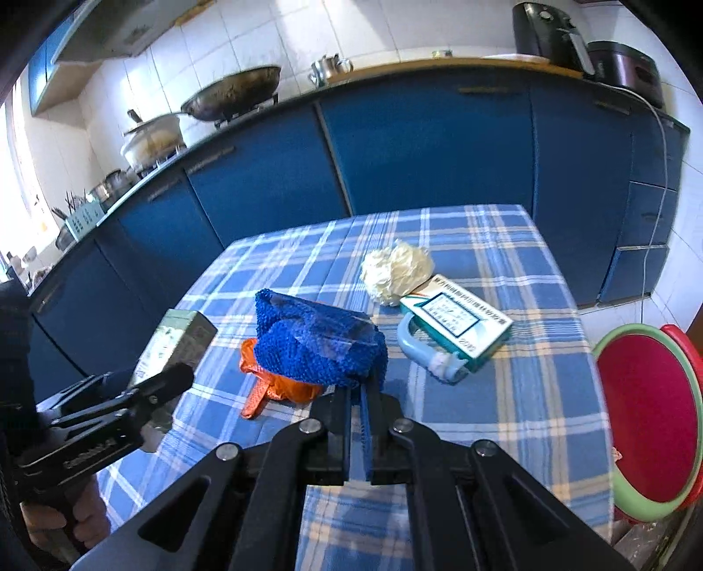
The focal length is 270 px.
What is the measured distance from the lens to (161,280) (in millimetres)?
792

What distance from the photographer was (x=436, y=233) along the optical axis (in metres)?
0.332

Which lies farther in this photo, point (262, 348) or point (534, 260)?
point (534, 260)

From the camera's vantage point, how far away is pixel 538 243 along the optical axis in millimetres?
261

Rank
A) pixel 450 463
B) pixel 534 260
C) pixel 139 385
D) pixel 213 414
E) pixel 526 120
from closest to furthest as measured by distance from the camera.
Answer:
pixel 450 463 < pixel 139 385 < pixel 213 414 < pixel 534 260 < pixel 526 120

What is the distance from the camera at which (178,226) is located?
2.117 feet

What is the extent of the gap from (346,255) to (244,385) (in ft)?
0.675

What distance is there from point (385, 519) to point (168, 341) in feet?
0.601

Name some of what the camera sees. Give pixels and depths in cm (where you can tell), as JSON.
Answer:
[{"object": "bunched blue cloth", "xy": [318, 347], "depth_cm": 10.6}, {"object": "red stool", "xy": [650, 417]}]

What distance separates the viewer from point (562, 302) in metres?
0.196

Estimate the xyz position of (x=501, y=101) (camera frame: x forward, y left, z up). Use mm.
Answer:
(374, -308, 421)

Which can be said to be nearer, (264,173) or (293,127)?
(293,127)

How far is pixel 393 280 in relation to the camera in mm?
228

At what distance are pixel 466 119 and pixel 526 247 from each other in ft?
1.156

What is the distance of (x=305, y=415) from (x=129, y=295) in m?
0.992

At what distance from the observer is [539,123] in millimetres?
383

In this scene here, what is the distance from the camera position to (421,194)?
55.5cm

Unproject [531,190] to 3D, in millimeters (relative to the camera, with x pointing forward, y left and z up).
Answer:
(499, -431, 275)
